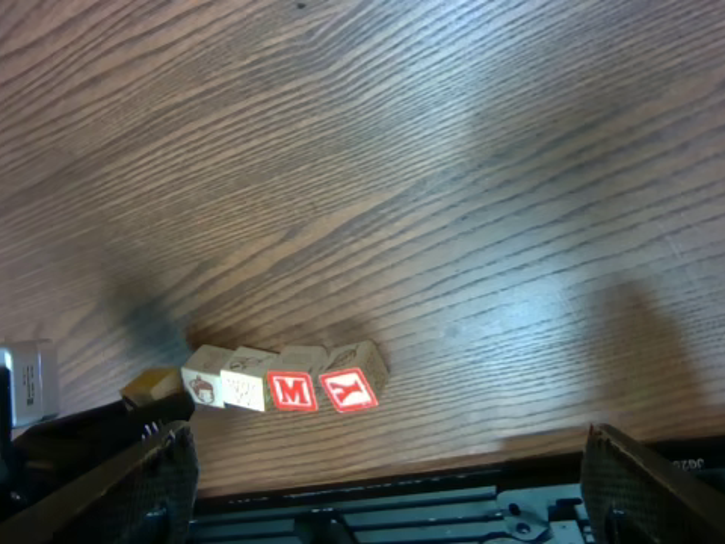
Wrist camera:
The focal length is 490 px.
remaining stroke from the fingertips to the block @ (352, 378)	17.3 centimeters
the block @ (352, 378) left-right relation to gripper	left
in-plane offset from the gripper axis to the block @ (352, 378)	2.2 centimeters left, then 11.3 centimeters down
